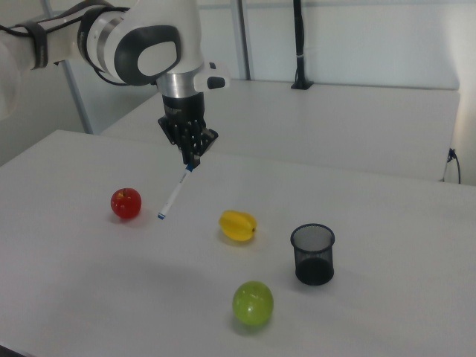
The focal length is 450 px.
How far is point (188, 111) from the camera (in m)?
0.810
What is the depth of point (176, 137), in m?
0.885
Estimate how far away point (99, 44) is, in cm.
67.1
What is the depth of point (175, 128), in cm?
86.5
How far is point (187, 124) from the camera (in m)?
0.850
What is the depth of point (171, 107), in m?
0.807
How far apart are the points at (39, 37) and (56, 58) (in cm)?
4.5
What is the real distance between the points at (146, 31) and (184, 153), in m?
0.304
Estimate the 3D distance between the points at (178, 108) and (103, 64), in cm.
16.3
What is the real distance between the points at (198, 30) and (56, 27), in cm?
21.6
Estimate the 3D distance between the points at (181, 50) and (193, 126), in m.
0.160
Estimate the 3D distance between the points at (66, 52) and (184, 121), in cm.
22.6
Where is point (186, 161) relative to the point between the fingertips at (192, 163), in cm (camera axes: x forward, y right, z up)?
-0.6, -1.2, 0.3
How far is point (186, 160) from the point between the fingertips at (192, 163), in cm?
1.5
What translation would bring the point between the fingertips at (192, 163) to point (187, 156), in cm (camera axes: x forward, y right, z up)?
-1.0, -1.0, 1.3
